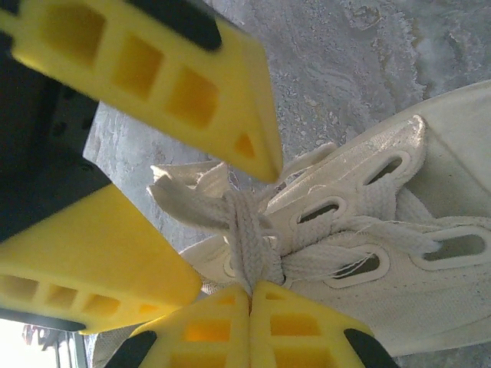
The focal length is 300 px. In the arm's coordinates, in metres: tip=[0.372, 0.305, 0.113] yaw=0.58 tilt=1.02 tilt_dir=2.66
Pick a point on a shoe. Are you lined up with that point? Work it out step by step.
Shoe: at (430, 306)
Going straight down, the gripper lands at: (358, 300)
Error right in the picture: about 0.043 m
Error up in the picture: about -0.004 m
Picture right, in the arm's axes = (cos(yaw), sin(yaw)) = (cos(0.58), sin(0.58)) = (0.836, 0.548)
Picture up, in the arm's axes = (-sin(yaw), cos(yaw)) = (-0.548, 0.836)
Move = error right * picture right + error up * picture up = 0.043 * (0.836, 0.548) + (-0.004) * (-0.548, 0.836) = (0.038, 0.020) m
Goal = tip + move = (0.372, 0.305) + (0.038, 0.020) = (0.410, 0.325) m
Distance to move = sqrt(0.038^2 + 0.020^2) = 0.043 m
Lined up (within 0.02 m)? 0.043 >= 0.02, so no
